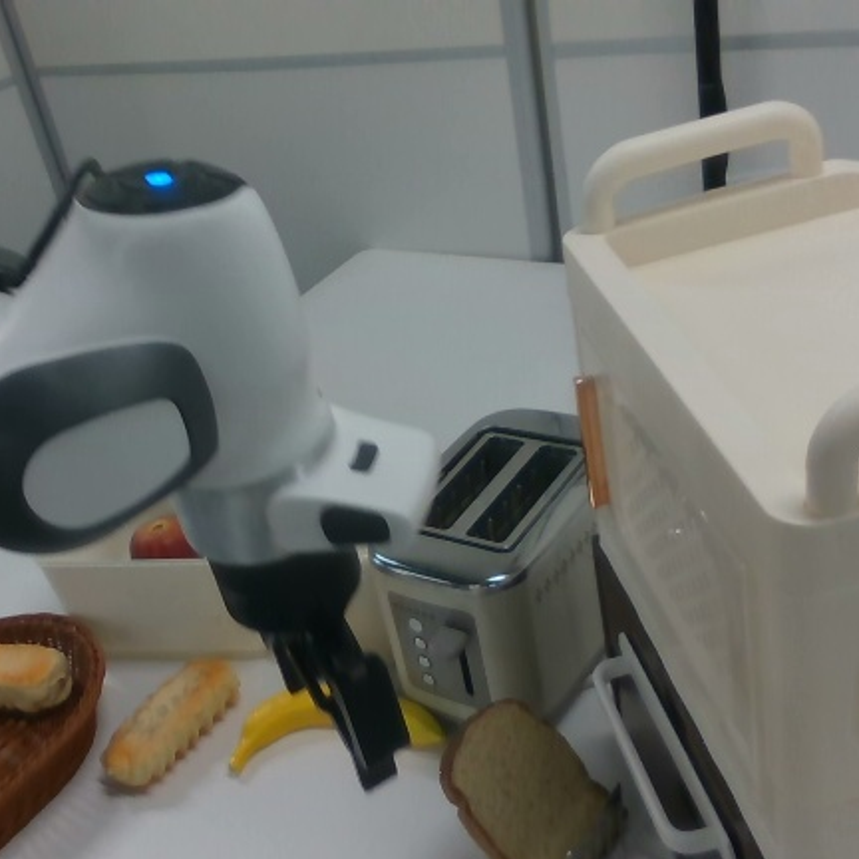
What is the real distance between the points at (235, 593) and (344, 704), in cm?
7.8
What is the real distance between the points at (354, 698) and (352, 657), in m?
0.022
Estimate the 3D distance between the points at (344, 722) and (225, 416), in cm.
20.0
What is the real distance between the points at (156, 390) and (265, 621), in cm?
16.7
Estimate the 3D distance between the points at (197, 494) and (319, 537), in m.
0.060
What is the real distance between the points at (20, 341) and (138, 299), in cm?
4.9
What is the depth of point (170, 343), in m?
0.491
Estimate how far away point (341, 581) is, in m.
0.606
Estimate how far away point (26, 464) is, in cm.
46.7
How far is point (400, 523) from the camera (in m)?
0.546
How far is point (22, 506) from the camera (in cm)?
47.6
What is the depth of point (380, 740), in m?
0.621
